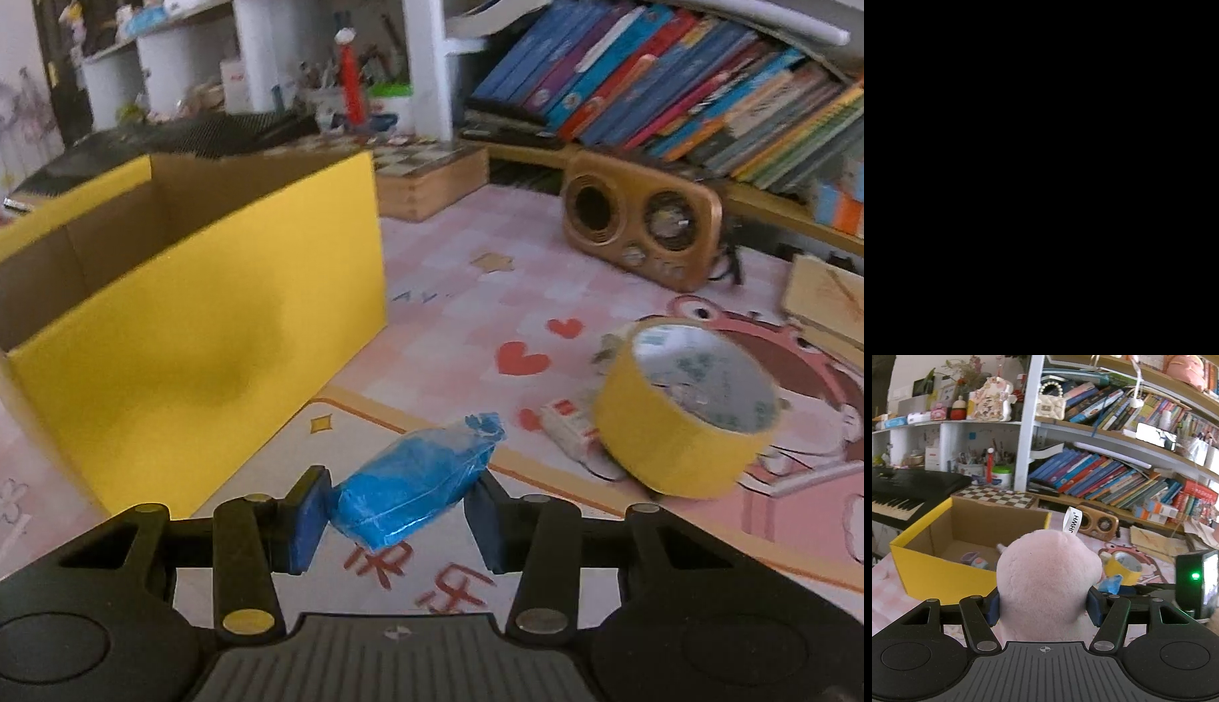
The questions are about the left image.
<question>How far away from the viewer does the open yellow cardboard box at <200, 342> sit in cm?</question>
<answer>It's roughly 19.5 centimeters from the lens.</answer>
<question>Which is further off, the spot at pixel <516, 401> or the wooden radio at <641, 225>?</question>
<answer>Probably the wooden radio at <641, 225>.</answer>
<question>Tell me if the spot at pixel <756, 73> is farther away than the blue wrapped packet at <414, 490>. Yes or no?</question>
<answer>yes</answer>
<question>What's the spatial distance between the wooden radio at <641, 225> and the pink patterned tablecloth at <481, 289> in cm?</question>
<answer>Straight line: 13.5 centimeters.</answer>
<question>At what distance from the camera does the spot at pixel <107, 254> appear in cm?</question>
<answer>Depth: 34.7 centimeters.</answer>
